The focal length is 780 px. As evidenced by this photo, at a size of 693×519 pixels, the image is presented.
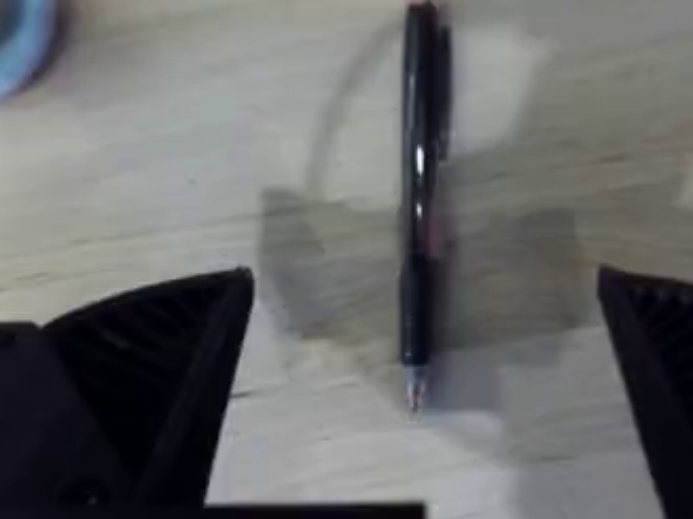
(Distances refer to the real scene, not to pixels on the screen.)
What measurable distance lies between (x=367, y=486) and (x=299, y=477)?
0.026 metres

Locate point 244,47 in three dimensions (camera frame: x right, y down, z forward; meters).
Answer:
(-0.037, -0.078, 0.284)

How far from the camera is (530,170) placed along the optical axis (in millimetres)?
267

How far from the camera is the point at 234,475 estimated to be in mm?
307

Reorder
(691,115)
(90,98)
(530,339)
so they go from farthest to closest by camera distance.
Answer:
(90,98) > (530,339) > (691,115)

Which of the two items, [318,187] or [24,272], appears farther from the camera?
[24,272]

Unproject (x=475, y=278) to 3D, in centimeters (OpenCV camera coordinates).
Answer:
(4.7, 0.7, 27.7)

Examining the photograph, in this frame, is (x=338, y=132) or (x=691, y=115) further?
(x=338, y=132)

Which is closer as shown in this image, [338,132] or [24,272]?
[338,132]

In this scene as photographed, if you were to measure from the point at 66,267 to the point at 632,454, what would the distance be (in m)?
0.223

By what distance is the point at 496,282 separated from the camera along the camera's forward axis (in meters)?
0.275

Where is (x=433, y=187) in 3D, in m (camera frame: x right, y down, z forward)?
(0.031, -0.025, 0.271)

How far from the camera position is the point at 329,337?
29.2cm

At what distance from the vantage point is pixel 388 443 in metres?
0.292

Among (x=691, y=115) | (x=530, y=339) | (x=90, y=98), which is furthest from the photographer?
(x=90, y=98)

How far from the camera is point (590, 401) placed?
0.274 metres

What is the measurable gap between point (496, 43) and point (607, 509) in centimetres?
17.2

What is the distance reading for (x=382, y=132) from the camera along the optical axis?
0.909ft

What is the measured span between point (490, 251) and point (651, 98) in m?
0.077

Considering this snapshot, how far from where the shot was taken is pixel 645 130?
25.7 centimetres

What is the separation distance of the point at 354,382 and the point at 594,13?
0.157 metres

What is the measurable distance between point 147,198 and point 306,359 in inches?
3.37

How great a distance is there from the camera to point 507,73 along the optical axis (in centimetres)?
26.5
